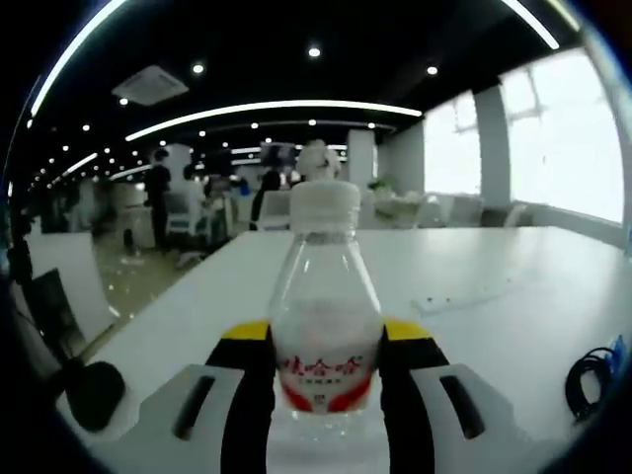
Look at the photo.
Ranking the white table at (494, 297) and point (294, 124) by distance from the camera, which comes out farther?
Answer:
point (294, 124)
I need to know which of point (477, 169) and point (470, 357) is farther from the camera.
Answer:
point (477, 169)
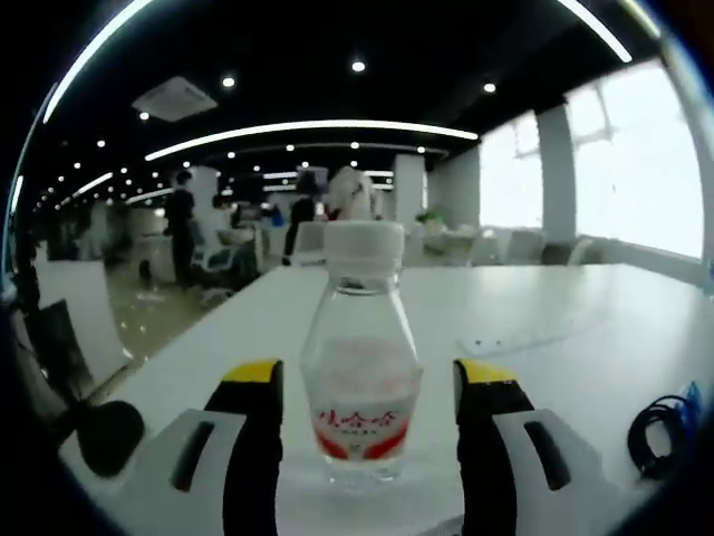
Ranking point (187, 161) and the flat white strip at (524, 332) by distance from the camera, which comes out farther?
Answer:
point (187, 161)
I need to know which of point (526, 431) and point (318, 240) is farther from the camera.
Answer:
point (318, 240)
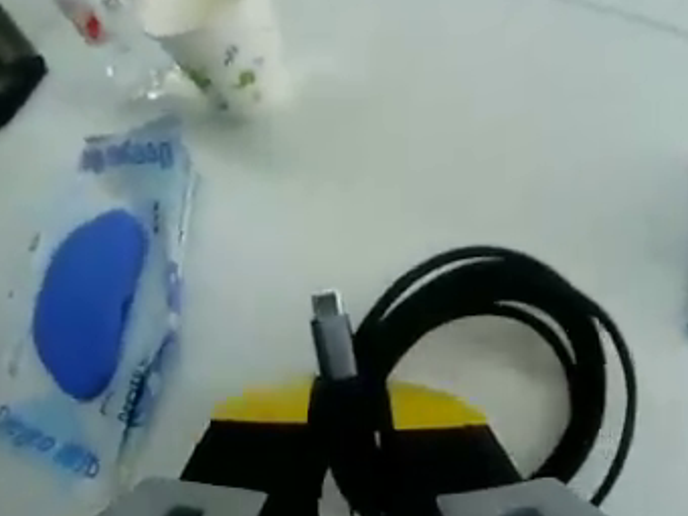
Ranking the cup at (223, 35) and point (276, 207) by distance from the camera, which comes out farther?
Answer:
point (276, 207)
